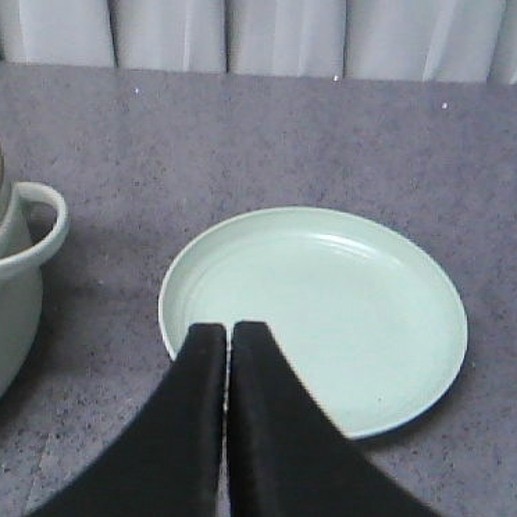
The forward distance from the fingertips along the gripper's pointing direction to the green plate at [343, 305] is 32 cm.
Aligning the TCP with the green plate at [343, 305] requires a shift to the right.
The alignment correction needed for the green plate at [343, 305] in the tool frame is 8 cm right and 17 cm down.
